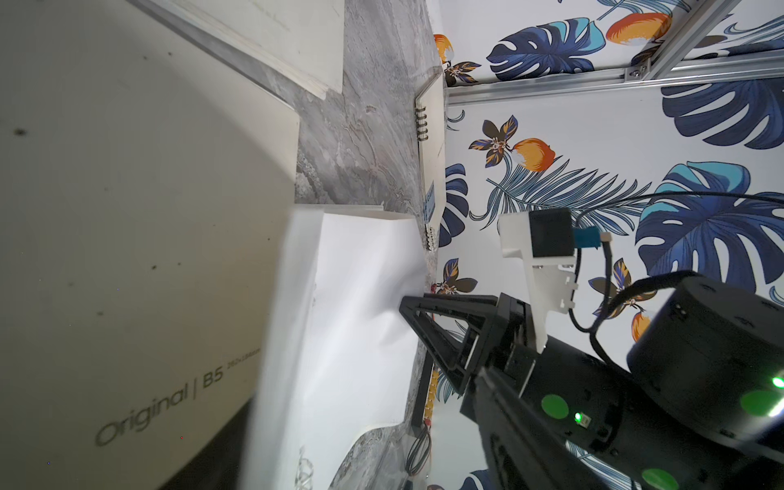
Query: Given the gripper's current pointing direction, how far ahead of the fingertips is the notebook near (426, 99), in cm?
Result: 39.2 centimeters in the pointing direction.
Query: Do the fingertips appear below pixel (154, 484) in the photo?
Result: No.
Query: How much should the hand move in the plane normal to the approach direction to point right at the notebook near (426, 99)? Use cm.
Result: It's 6.0 centimeters right and 6.8 centimeters up in the gripper's frame.
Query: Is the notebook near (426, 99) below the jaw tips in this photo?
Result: No.
